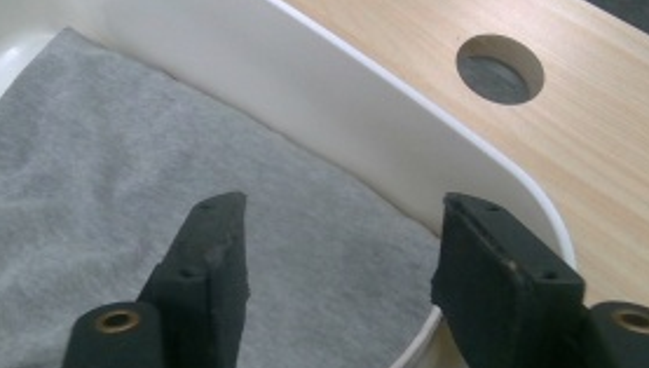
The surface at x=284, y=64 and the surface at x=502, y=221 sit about 12 centimeters from each other.
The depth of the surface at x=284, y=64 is 19 centimeters.
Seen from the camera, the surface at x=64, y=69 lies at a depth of 23 centimeters.
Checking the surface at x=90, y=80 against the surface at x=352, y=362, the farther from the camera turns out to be the surface at x=90, y=80.
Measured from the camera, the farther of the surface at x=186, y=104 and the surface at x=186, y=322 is the surface at x=186, y=104.
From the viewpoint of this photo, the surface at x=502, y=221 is 9 centimeters away.
